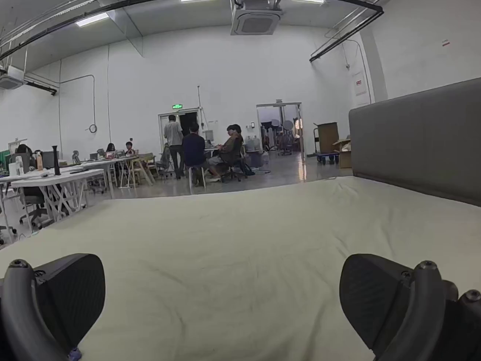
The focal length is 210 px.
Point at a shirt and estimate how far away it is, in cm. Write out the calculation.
Location: (194, 143)
Endpoints: (193, 133), (194, 165)
Size in the image = sqrt((194 - 193)^2 + (165 - 133)^2) = 32 px
Actual size: about 66.1 cm
Depth = focal length * actual size / size in the image = 210 * 66.1 / 32 = 433.8 cm
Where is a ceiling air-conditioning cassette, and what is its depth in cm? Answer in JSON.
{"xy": [255, 17], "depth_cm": 362.8}
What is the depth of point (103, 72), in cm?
685.5
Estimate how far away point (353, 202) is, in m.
0.858
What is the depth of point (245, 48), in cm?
703.6
